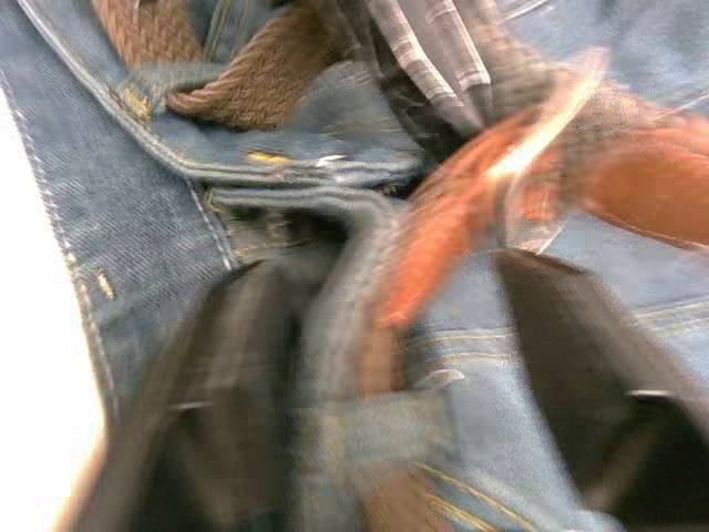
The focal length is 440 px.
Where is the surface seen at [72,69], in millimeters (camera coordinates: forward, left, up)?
(128, 84, 57)

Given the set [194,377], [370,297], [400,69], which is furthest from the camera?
[400,69]

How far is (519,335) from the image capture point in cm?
8.6

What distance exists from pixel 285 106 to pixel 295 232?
4.4cm

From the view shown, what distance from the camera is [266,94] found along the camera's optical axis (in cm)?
12.9

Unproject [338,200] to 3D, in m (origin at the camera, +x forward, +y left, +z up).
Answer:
(0.104, 0.004, 0.015)

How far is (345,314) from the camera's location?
0.085 metres

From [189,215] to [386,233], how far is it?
0.178ft

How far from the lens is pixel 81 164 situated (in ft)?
0.389

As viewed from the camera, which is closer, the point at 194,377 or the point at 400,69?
the point at 194,377

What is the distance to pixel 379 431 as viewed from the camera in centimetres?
7.7

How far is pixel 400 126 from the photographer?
12.3cm

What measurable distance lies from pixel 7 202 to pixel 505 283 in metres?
0.133

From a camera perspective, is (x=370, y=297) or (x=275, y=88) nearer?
(x=370, y=297)

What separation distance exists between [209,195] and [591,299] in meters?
0.093

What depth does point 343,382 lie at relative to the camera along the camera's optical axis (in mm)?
78

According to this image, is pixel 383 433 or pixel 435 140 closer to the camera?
pixel 383 433

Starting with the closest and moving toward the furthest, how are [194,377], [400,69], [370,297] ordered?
[194,377]
[370,297]
[400,69]

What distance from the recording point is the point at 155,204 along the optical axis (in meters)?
0.114

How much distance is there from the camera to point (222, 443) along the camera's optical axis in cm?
6.0

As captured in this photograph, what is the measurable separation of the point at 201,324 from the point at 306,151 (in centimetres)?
6.3

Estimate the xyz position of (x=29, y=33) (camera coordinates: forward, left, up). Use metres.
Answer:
(0.137, 0.104, 0.073)

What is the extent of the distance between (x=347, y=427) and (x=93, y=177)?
0.314 ft
